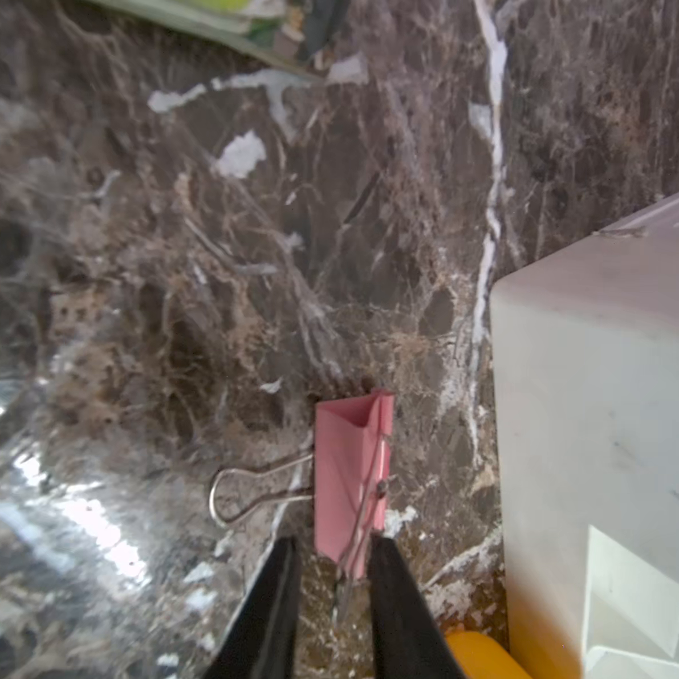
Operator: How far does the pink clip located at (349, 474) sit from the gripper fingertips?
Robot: Approximately 2.4 cm.
